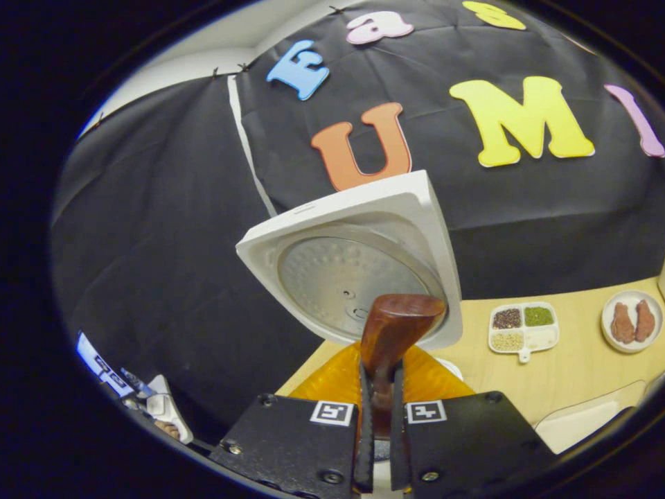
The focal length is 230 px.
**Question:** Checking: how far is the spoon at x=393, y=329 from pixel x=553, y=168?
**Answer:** Approximately 0.632 meters

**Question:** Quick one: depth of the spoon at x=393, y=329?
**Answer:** Approximately 0.082 meters

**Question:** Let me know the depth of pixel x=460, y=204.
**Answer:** Approximately 0.507 meters

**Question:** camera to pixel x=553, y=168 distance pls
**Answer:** Approximately 0.309 meters

